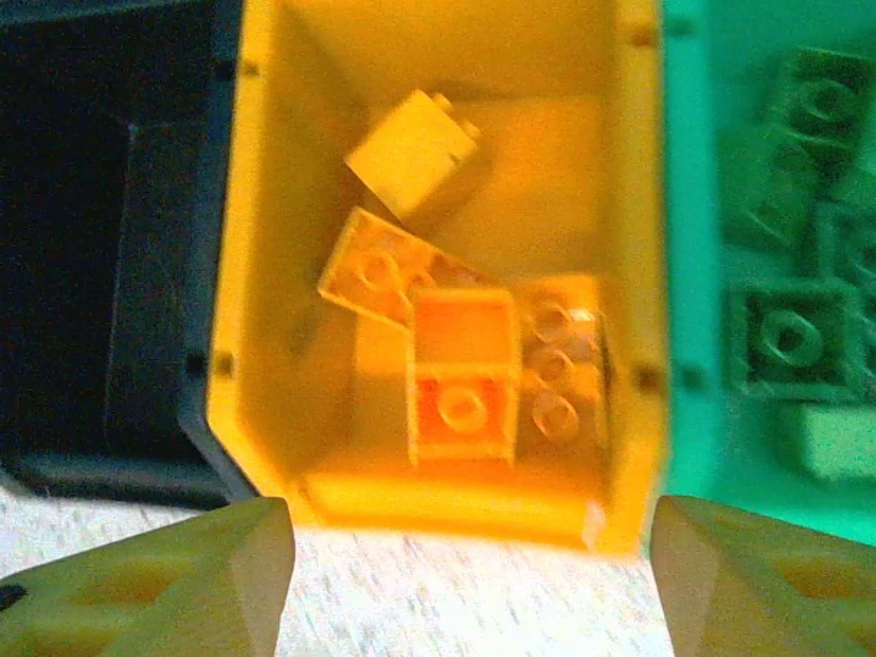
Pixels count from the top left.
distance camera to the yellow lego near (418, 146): 7.9 inches
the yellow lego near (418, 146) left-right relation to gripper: left
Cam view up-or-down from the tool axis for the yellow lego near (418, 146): up
